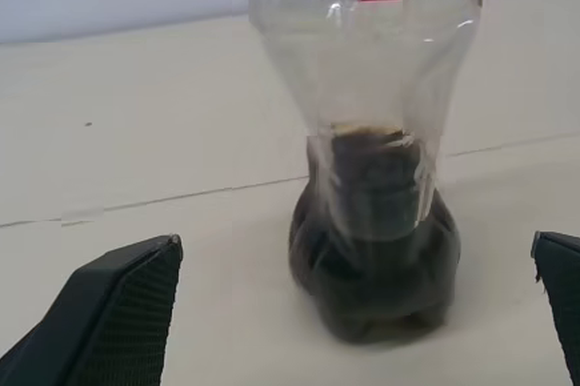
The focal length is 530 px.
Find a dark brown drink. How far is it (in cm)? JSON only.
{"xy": [378, 266], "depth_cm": 15.3}
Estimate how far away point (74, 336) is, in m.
0.063
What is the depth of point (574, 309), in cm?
8.8
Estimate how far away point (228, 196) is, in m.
0.249
